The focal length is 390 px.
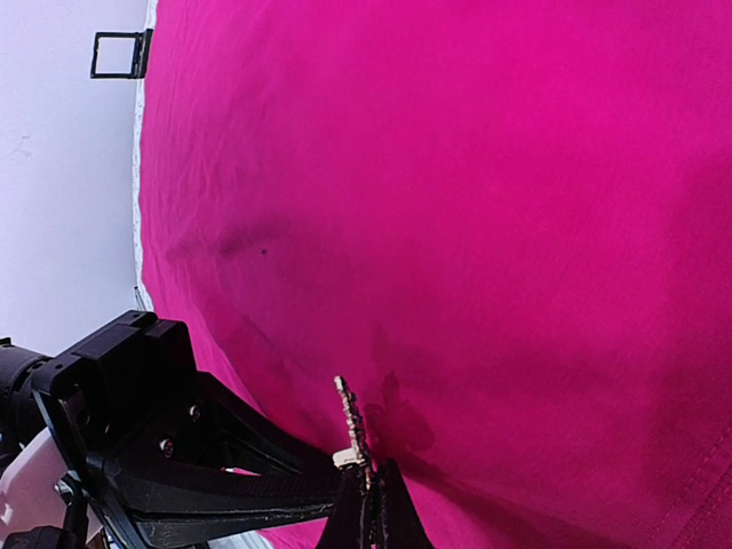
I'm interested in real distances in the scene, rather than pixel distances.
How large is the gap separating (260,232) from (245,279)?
29 millimetres

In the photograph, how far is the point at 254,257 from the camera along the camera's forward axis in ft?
0.533

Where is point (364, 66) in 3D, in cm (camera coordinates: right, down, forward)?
(-0.1, -5.5, 9.5)

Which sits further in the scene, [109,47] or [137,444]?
[109,47]

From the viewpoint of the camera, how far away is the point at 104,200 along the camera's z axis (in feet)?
1.877

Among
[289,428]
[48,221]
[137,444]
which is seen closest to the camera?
[137,444]

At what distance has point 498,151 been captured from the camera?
0.228ft

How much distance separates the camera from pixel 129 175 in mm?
588

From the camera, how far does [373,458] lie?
114mm

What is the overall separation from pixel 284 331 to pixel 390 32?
111 millimetres

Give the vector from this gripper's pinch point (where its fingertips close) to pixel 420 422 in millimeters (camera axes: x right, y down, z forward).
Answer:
(12, -14, 1)

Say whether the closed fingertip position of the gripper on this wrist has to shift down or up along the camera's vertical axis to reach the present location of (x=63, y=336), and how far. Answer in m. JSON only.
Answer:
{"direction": "down", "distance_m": 0.070}

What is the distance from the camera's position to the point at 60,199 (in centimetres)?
51.7

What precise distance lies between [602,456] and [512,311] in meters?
0.033

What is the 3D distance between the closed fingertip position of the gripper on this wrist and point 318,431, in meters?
0.049

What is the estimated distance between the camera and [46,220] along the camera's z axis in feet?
1.671

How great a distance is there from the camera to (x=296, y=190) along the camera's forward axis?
0.422ft

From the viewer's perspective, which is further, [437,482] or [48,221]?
[48,221]

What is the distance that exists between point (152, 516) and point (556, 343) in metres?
0.136

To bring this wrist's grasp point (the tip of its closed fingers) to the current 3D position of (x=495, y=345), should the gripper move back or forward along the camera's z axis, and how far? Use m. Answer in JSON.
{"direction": "back", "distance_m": 0.018}

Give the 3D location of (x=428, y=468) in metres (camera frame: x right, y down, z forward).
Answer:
(0.016, 0.052, 0.094)

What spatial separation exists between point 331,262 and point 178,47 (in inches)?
10.70

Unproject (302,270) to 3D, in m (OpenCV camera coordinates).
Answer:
(-0.022, -0.001, 0.131)

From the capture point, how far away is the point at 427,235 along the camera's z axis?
0.284ft

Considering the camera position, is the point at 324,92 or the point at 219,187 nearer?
the point at 324,92

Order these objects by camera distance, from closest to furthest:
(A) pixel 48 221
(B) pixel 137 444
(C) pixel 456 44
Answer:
1. (C) pixel 456 44
2. (B) pixel 137 444
3. (A) pixel 48 221

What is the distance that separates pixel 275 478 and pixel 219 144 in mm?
161
